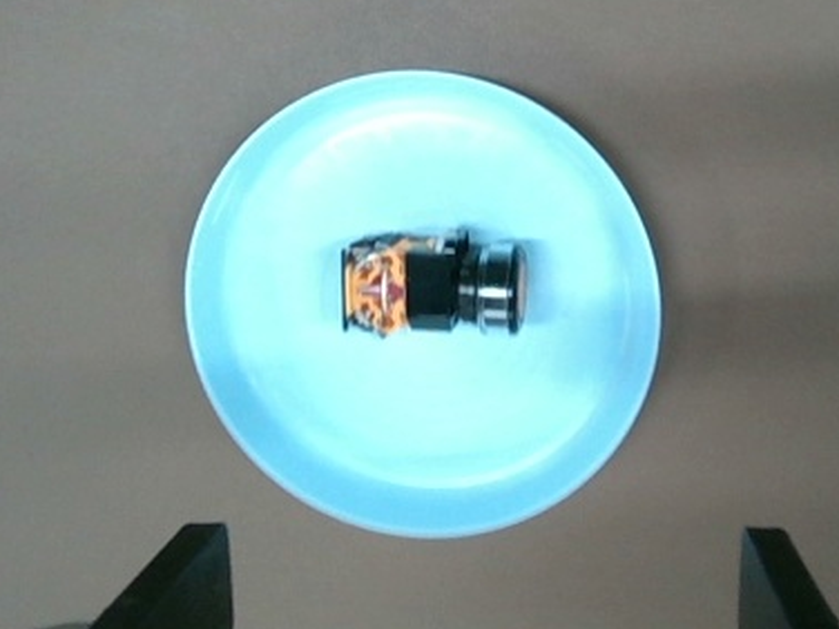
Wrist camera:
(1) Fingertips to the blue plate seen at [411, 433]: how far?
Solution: 7.8 inches
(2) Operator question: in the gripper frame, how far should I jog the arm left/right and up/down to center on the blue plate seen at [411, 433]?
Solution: left: 1.7 inches and down: 1.2 inches
